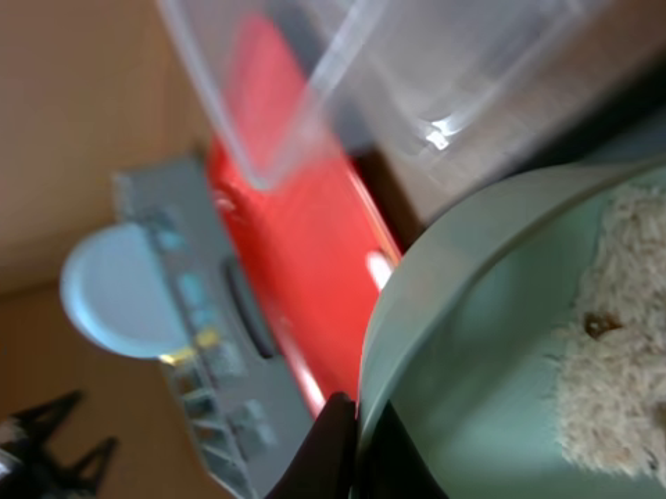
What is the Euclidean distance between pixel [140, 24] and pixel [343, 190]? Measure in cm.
About 46.7 centimetres apart.
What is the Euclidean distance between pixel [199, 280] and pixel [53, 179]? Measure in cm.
About 44.9 centimetres apart.
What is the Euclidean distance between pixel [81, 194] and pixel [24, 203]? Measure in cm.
About 9.5 centimetres apart.
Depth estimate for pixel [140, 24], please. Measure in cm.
62.1 centimetres from the camera.
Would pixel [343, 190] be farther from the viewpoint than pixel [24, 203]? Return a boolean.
False
